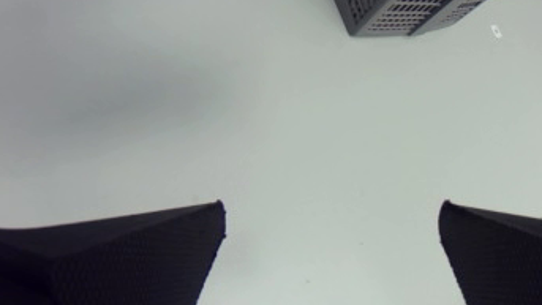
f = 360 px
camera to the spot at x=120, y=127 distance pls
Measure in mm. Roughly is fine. 242 millimetres
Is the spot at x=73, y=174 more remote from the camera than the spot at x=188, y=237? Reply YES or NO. YES
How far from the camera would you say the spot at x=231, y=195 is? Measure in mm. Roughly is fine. 252 millimetres
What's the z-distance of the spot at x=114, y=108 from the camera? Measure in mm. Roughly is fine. 243 millimetres
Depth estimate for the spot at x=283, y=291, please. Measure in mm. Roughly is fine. 245 millimetres
